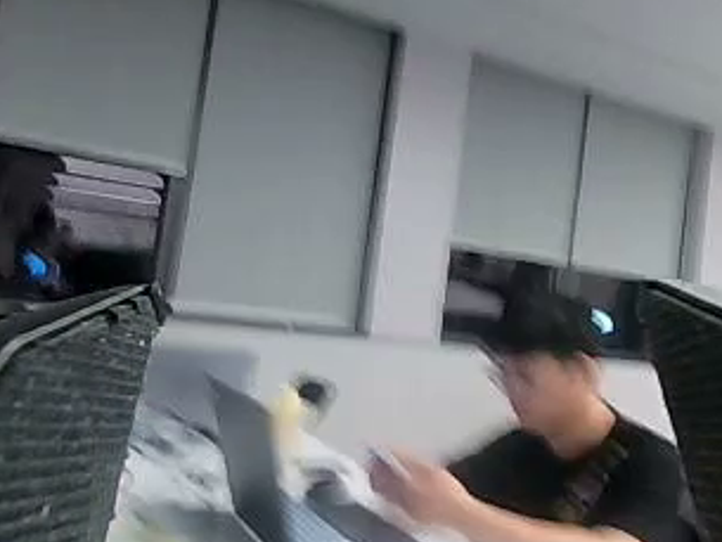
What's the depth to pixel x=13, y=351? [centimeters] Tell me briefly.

It's roughly 6.5 cm from the lens.

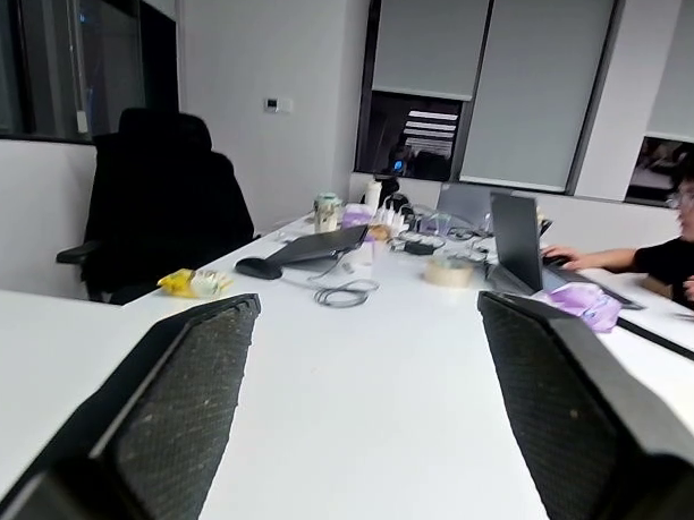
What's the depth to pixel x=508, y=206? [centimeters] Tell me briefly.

It's roughly 89.0 cm from the lens.

